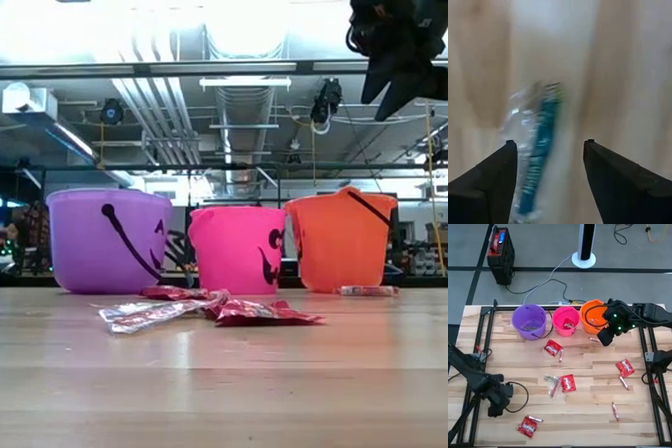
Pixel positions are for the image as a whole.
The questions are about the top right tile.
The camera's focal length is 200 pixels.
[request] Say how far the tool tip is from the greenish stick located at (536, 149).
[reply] 2.3 centimeters
